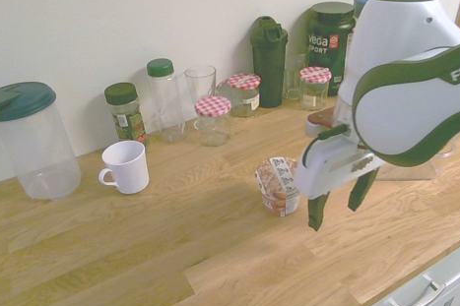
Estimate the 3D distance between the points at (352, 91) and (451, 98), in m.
0.17
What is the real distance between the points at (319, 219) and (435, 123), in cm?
29.7
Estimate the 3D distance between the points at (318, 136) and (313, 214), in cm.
16.4
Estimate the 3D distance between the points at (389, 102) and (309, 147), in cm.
15.0
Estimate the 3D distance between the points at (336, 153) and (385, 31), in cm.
15.5
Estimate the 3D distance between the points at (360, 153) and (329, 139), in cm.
6.8
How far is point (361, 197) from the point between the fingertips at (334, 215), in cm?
5.3
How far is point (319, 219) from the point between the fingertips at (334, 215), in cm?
5.9
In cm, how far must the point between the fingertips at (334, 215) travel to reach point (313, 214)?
6.0
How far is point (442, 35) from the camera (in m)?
0.40
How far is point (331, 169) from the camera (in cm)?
51.2
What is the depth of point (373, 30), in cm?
42.1
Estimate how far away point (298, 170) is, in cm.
51.4
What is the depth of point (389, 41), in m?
0.42
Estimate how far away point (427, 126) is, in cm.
32.8
